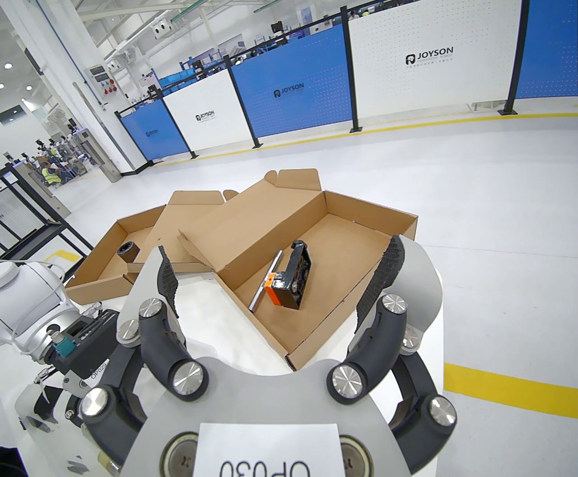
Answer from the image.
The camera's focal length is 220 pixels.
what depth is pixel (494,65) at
Around 161.3 cm.

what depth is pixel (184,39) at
Around 469.8 cm.

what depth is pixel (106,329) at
Around 23.2 cm.

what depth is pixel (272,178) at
Around 68.2 cm.

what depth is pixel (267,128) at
Around 292.4 cm.

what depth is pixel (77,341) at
Around 21.8 cm.

